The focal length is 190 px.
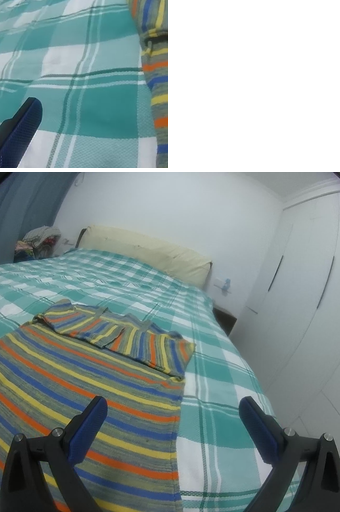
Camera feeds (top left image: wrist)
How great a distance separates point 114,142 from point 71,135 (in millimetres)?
52

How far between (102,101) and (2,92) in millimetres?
189

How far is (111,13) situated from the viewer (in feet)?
1.061

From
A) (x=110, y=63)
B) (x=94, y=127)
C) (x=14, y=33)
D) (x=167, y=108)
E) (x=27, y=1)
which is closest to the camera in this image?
(x=167, y=108)

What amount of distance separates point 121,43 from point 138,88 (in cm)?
8.8

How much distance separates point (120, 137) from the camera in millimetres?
189

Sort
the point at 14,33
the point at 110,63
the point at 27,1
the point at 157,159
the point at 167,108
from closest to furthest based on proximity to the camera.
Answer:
the point at 157,159
the point at 167,108
the point at 110,63
the point at 14,33
the point at 27,1

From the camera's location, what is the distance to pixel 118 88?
0.226m

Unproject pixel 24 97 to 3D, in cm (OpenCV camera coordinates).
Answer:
(-9.3, 2.4, 28.2)

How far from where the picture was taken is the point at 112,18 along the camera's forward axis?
316 mm

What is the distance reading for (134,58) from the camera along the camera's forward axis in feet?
0.800

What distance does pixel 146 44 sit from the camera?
244 millimetres

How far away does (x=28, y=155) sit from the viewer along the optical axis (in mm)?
217

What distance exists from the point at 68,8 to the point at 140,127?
1.051 feet

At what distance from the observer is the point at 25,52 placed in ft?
1.177

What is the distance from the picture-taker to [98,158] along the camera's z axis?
184 millimetres

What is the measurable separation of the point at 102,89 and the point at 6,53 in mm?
261

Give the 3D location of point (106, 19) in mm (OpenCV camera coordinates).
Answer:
(39, -116, 321)

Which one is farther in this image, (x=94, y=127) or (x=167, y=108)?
(x=94, y=127)

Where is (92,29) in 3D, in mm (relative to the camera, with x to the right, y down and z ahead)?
(14, -96, 320)

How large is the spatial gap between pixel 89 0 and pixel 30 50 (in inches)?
6.74

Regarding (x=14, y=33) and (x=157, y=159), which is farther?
(x=14, y=33)

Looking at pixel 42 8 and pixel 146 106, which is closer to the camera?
pixel 146 106
